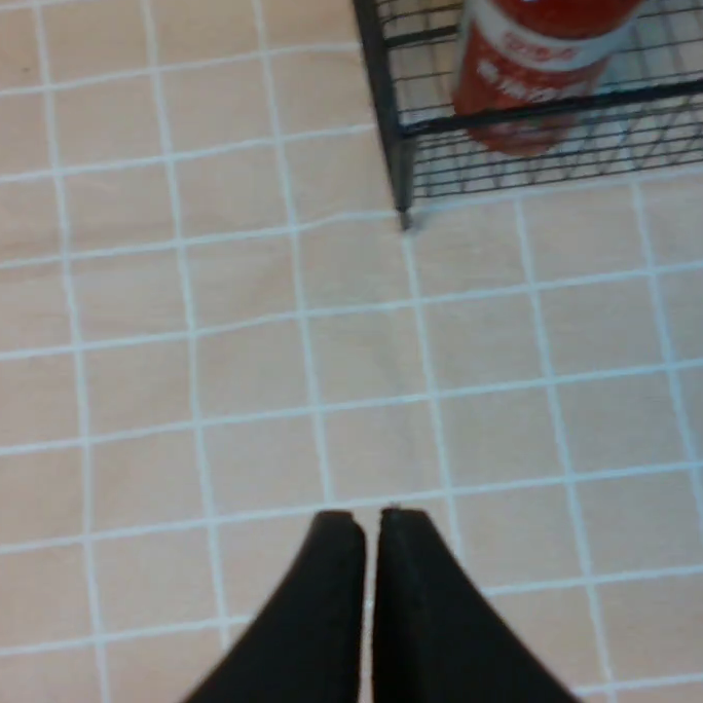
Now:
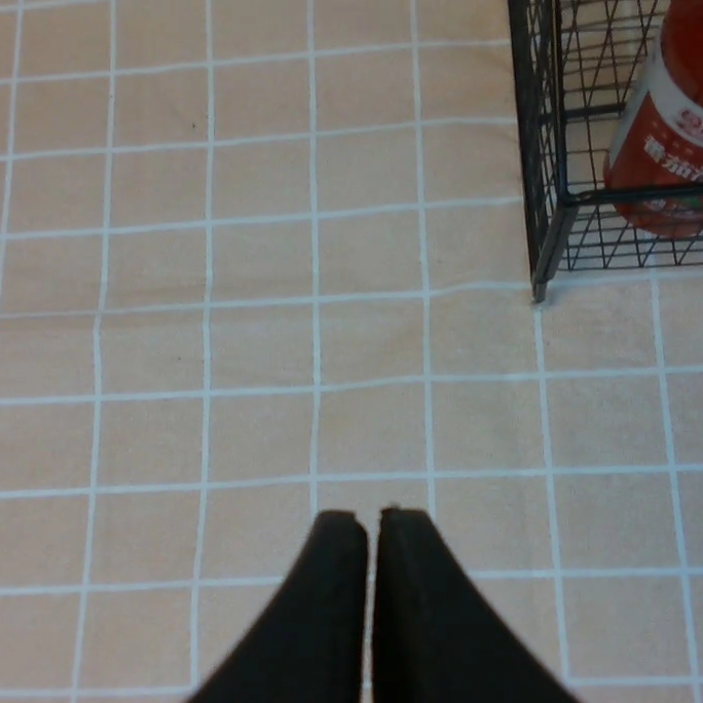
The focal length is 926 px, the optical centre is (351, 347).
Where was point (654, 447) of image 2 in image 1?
[531, 362]
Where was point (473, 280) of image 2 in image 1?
[341, 209]
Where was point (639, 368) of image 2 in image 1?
[510, 286]
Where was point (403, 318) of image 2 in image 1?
[273, 254]
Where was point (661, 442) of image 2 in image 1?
[535, 357]
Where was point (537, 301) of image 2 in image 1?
[404, 228]
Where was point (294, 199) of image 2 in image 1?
[149, 138]
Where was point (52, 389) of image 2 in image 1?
out of view
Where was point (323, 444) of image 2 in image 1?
[202, 390]
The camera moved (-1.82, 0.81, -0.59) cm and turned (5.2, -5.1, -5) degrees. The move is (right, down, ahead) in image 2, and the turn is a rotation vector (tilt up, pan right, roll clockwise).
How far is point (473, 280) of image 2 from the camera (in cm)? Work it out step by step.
Match in image 1: (341, 209)
Lens distortion: small
With the camera's turn undone = (341, 209) rotated by (-5.2, 5.1, 5) degrees = (432, 297)
Shift in x = 432 − 473 = -41 px
Pixels from centre = 432 − 351 = 81 px
Depth = (focal length × move right − pixels from centre × move ahead) / shift = (926 × (-1.82) − 81 × (-0.59)) / (-41) = (-1685.32 − (-47.79)) / (-41) = -1637.53 / (-41) = 39.9 cm
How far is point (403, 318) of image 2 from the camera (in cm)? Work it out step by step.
Match in image 1: (273, 254)
Lens distortion: small
With the camera's turn undone = (273, 254) rotated by (-5.2, 5.1, 5) degrees = (360, 336)
Shift in x = 360 − 403 = -43 px
Pixels from centre = 360 − 351 = 9 px
Depth = (focal length × move right − pixels from centre × move ahead) / shift = (926 × (-1.82) − 9 × (-0.59)) / (-43) = (-1685.32 − (-5.31)) / (-43) = -1680.01 / (-43) = 39.1 cm
